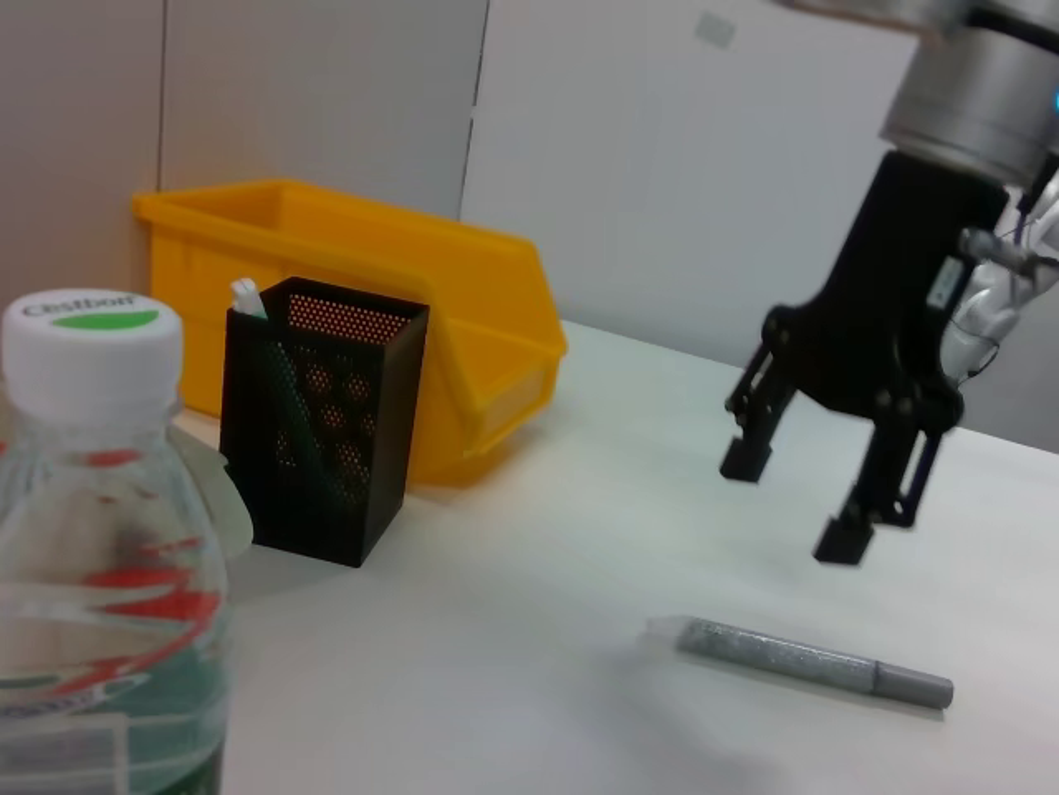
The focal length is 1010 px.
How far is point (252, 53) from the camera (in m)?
0.605
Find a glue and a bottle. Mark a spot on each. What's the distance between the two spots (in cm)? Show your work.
Glue: pixel (809, 664), depth ≈ 43.6 cm
Bottle: pixel (100, 545), depth ≈ 19.4 cm
Offset across the image ≈ 22.2 cm
Depth offset = 43.6 - 19.4 = 24.2 cm
Distance = sqrt(offset across the image^2 + depth offset^2) = sqrt(22.2^2 + 24.2^2) = 32.8 cm
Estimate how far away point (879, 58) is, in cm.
79.9
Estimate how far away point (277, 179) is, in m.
0.658
